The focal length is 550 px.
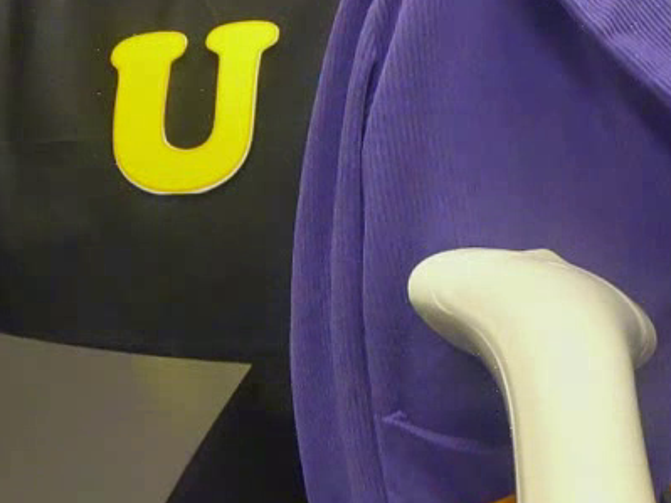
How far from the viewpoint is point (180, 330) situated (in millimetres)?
889

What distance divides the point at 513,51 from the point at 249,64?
0.68 metres

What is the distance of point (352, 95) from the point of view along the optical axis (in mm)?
252

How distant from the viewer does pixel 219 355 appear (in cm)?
89.2

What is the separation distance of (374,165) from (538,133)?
0.249 ft

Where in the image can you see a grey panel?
(17, 455)

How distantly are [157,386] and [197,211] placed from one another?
20.73 inches

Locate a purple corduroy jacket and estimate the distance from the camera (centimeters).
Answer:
(589,185), 22.2 centimeters

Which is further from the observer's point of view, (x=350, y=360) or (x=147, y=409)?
(x=147, y=409)

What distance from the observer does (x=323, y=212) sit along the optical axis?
28.2 centimetres

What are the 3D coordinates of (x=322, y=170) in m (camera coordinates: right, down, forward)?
(-0.008, -0.045, 0.279)

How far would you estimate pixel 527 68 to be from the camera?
0.739 ft

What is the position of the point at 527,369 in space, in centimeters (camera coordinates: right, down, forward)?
(4.8, 3.6, 13.5)

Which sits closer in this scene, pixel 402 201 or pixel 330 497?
pixel 402 201

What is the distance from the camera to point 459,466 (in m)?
0.25

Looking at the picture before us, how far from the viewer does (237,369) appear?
39.4cm

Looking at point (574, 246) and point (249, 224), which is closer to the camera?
point (574, 246)

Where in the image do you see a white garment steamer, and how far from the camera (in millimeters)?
(572, 471), 105 millimeters

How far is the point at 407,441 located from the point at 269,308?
2.083 feet

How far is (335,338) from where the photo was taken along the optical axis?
0.27m
